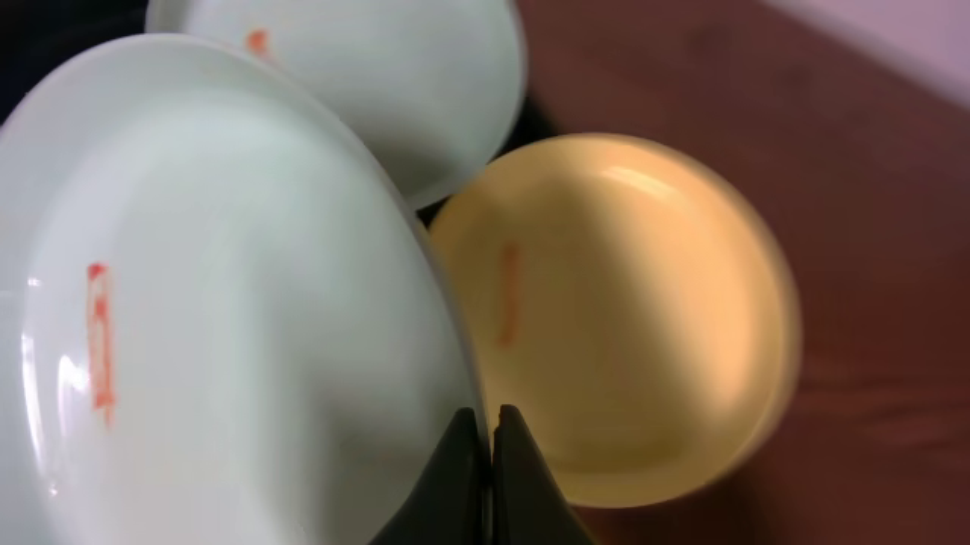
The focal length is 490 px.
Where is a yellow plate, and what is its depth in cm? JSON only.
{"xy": [622, 320], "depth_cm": 26.8}
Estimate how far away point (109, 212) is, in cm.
13.9
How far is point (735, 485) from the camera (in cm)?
27.9
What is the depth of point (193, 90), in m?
0.12
